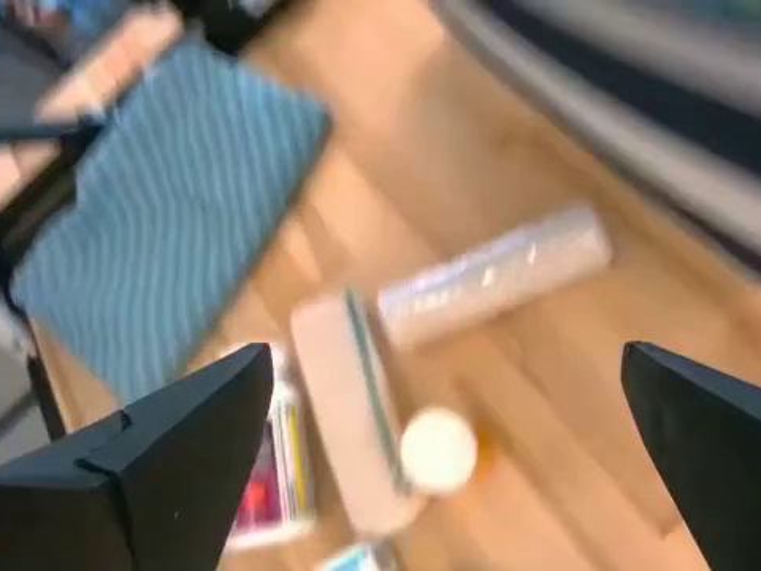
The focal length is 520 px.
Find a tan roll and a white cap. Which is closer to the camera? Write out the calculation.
Tan roll: pixel (344, 403), depth ≈ 34.9 cm
White cap: pixel (436, 449), depth ≈ 30.0 cm
Comparison: 30.0 < 34.9
Closer to the camera: white cap
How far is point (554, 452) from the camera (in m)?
0.335
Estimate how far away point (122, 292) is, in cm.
46.6
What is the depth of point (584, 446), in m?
0.330
